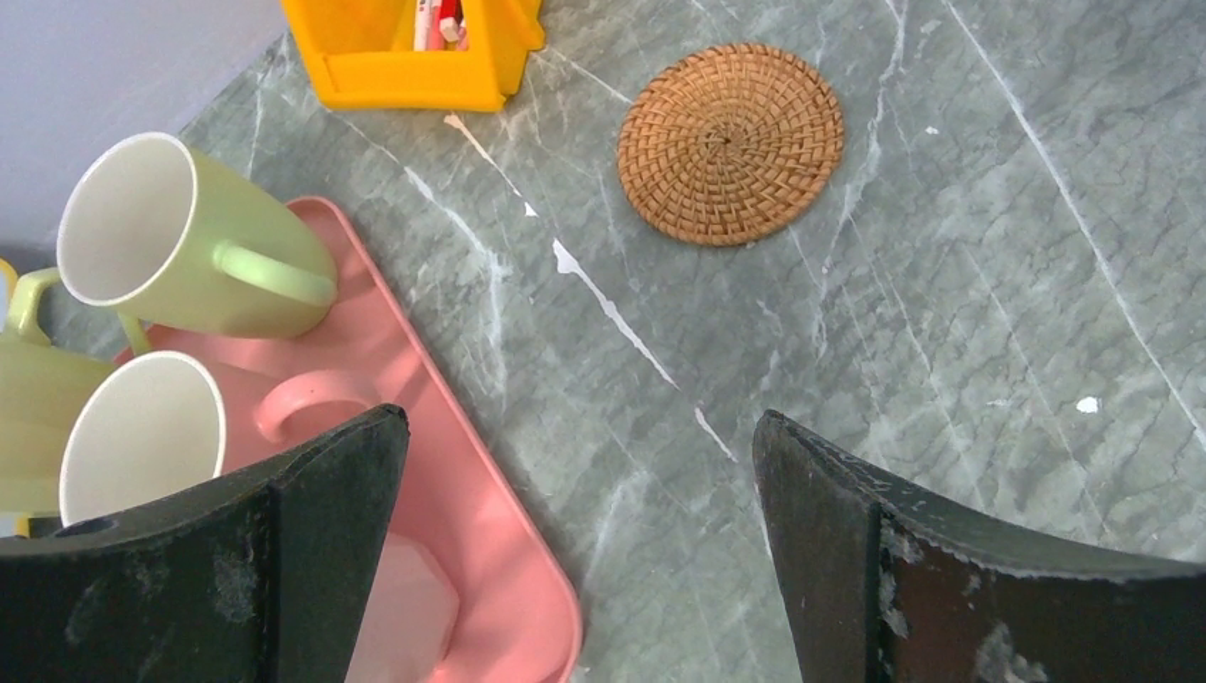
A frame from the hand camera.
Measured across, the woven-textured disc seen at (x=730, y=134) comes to 106 millimetres.
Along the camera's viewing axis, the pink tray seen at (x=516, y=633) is 271 millimetres out.
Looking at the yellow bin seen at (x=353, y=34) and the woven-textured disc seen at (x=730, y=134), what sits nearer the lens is the woven-textured disc.
